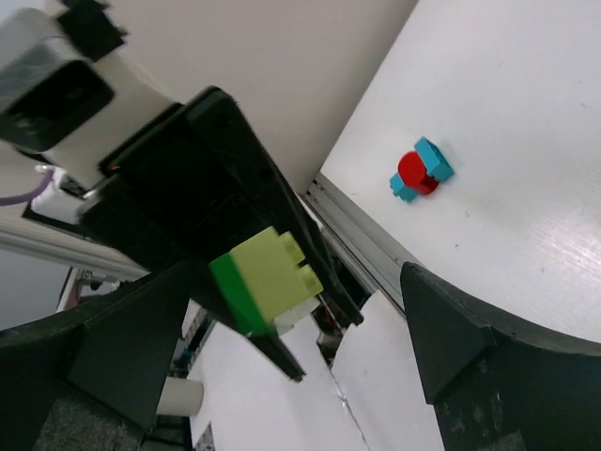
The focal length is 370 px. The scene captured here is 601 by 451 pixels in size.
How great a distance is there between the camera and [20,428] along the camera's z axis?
6.7 cm

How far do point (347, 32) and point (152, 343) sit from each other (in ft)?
2.522

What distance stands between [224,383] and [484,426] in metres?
0.827

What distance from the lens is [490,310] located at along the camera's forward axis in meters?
0.093

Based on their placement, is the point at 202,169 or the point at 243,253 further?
the point at 202,169

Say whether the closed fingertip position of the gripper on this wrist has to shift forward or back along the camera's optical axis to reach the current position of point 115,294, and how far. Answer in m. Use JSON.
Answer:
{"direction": "back", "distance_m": 0.044}

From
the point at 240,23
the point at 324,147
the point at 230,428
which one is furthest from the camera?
the point at 324,147

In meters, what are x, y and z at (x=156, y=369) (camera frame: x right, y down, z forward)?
(-0.049, 0.047, 0.118)

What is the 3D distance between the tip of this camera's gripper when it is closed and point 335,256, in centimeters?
48.8

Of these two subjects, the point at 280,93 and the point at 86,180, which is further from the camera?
the point at 280,93

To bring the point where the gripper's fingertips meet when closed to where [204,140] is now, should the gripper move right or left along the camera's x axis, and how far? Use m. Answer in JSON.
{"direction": "left", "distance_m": 0.040}

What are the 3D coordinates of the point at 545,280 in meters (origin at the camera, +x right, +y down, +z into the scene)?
(0.226, 0.055, 0.349)

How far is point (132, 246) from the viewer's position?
159 mm

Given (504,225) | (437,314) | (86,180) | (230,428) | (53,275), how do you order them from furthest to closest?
(53,275), (230,428), (504,225), (86,180), (437,314)

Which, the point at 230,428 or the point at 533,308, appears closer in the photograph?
the point at 533,308

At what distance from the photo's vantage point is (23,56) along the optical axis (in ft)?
0.389

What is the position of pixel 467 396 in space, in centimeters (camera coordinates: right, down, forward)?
(3.8, 4.1, 8.7)

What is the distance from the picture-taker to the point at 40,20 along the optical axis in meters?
0.121

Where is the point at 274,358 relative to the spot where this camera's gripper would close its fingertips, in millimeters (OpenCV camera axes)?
(-9, 42, 16)

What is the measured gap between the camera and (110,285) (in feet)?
3.353

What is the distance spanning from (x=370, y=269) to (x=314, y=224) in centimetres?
35.0

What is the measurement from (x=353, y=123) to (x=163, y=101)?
617 mm

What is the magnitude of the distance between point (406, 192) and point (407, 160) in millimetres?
46

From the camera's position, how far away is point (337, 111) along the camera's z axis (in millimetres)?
804

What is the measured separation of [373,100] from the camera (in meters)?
0.713

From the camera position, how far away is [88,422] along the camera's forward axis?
0.083 m

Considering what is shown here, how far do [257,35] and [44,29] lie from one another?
643 millimetres
